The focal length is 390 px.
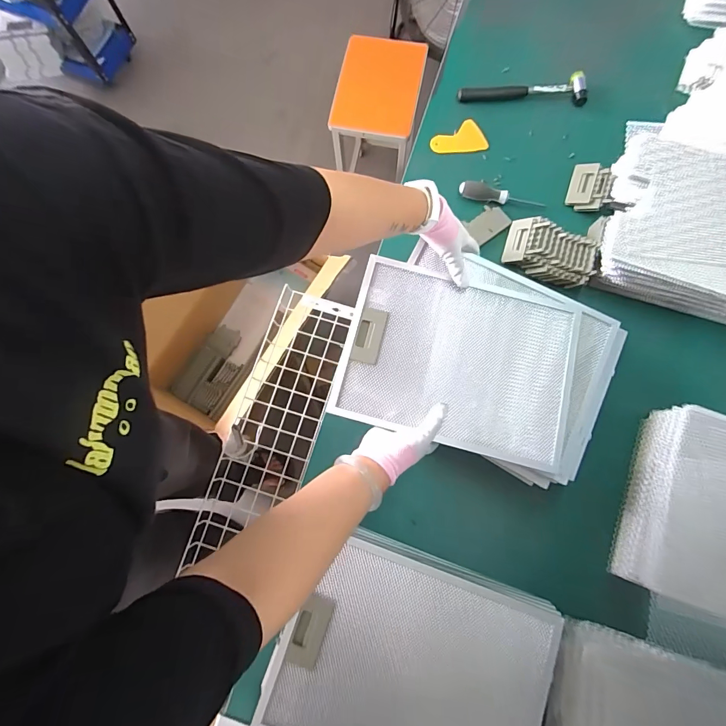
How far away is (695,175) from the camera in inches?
24.92

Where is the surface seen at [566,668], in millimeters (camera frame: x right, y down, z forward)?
(261, 391, 500)

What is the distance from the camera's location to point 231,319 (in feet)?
4.115

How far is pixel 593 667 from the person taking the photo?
47.6 cm

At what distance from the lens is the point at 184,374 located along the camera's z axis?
116.9 centimetres

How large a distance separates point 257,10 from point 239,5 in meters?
0.092

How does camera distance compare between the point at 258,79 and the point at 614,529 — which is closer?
the point at 614,529

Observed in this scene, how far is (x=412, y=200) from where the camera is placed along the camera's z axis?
493 millimetres

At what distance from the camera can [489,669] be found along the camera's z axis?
19.16 inches

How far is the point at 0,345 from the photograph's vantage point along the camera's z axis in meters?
0.197

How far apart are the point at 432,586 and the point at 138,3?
2.741 metres

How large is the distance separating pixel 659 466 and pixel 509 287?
335 millimetres

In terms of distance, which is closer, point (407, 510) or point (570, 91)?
point (407, 510)

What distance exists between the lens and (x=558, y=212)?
70.8cm

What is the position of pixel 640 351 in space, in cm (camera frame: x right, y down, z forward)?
(48.4, -1.9, 67.9)

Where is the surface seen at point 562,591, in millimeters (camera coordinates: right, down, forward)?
(297, 340, 582)

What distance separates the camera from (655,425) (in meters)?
0.583

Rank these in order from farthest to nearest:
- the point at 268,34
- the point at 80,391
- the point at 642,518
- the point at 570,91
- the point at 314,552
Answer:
1. the point at 268,34
2. the point at 570,91
3. the point at 642,518
4. the point at 314,552
5. the point at 80,391

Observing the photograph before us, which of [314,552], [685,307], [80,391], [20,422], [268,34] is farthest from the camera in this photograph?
[268,34]

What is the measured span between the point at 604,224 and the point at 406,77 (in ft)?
3.042

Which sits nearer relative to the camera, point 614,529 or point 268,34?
point 614,529

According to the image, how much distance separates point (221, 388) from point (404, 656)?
0.868 m

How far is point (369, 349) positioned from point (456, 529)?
32.0cm
